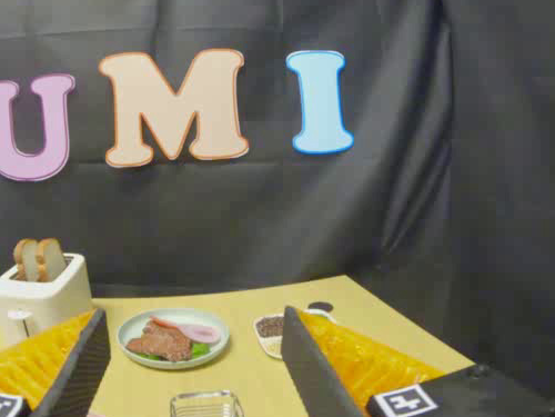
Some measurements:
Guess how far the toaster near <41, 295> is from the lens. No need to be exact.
around 454 millimeters
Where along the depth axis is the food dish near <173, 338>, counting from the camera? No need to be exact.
around 576 millimeters
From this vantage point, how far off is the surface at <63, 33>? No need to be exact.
around 707 millimeters
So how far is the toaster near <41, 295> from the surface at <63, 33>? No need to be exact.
around 741 millimeters
